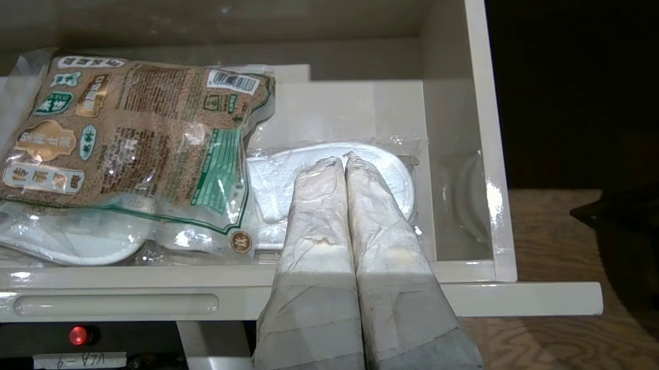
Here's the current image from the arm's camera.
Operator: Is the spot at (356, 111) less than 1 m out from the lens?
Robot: Yep
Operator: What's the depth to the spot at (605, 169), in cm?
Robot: Maybe 85.8 cm.
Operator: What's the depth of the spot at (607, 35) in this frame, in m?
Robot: The depth is 0.927 m.
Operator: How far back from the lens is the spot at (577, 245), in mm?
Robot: Looks like 825 mm.
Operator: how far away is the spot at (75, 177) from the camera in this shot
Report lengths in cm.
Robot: It's 39.4 cm away.
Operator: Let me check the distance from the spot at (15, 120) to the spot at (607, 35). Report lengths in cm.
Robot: approx 108.4 cm
